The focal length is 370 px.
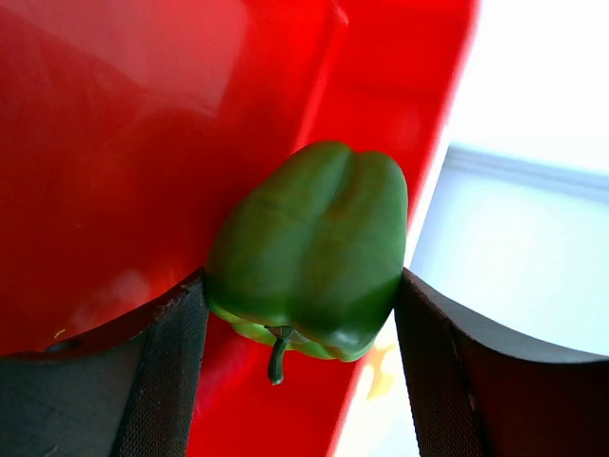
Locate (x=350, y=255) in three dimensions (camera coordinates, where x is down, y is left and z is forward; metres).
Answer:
(0.009, -0.014, 0.114)

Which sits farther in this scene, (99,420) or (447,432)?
(447,432)

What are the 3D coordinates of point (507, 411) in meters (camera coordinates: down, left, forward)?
(0.033, -0.037, 0.065)

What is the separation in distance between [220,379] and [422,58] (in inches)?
8.04

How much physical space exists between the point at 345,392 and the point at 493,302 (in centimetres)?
58.3

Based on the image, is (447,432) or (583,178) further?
(583,178)

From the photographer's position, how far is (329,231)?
0.388ft

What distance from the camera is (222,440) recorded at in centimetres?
19.4

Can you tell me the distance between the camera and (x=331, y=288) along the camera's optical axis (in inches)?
4.37

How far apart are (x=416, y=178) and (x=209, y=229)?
0.107 meters

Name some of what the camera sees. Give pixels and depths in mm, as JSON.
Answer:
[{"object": "pepper", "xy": [309, 243], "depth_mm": 118}, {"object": "tray", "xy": [114, 143], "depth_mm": 121}]

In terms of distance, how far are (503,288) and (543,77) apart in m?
0.353

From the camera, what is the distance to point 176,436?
0.106 meters

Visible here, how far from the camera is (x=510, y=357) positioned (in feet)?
0.210

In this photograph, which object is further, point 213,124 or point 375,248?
point 213,124

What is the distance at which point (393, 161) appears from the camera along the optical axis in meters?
0.141

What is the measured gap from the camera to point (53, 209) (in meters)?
0.110

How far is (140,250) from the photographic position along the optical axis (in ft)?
0.459
